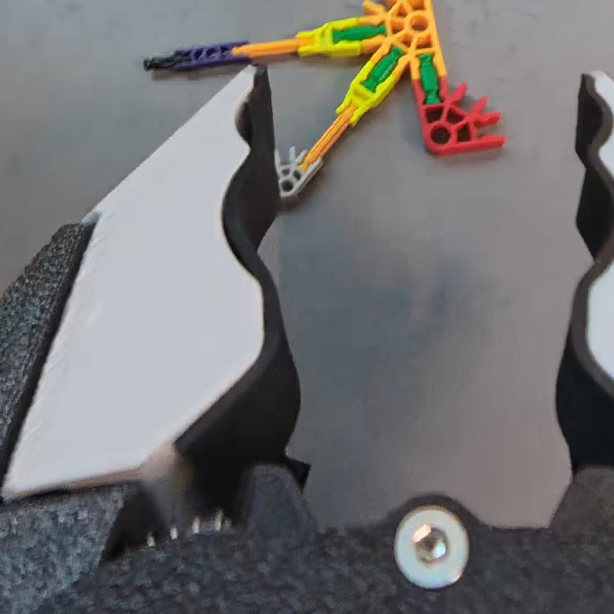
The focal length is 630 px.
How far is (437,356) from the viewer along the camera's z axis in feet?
0.582

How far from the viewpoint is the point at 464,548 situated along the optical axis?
5.8 cm

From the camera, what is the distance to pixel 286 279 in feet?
0.609

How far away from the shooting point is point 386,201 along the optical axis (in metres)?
0.183

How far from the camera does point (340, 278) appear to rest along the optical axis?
184 millimetres

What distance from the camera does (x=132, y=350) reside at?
82 millimetres
